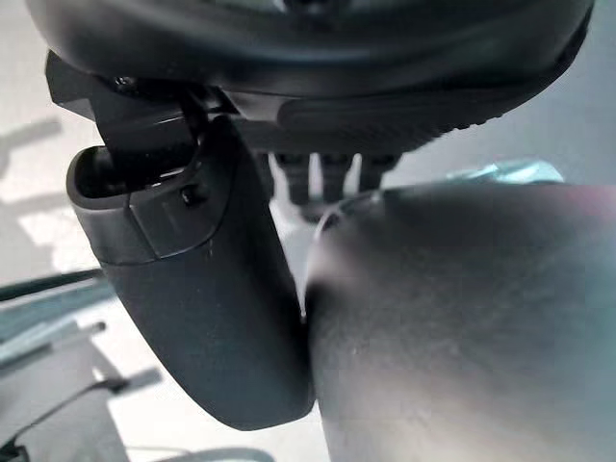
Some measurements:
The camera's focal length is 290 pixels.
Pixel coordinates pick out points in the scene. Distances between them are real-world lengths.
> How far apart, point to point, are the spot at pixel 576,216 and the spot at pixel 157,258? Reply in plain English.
~8.8 centimeters
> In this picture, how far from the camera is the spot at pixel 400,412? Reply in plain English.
Looks like 5.6 centimeters.
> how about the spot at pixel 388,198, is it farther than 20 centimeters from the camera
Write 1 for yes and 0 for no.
0
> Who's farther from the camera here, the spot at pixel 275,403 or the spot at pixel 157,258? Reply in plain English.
The spot at pixel 275,403 is the farther one.
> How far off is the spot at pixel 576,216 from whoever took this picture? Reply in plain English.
Roughly 6.3 centimeters from the viewpoint.
